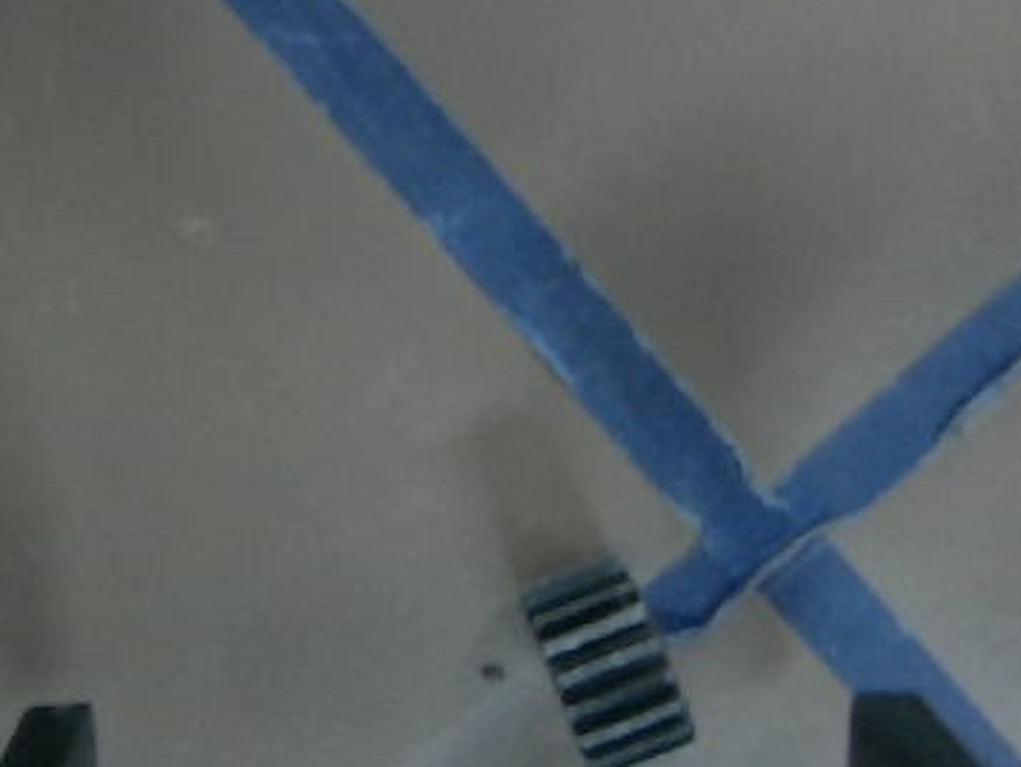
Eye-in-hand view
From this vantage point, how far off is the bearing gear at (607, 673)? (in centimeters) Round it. 15 centimeters or so.
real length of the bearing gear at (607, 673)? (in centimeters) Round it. Approximately 2 centimeters.
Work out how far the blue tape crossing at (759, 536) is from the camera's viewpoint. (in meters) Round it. Roughly 0.15 meters from the viewpoint.
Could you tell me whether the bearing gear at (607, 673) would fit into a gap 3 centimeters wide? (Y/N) Y
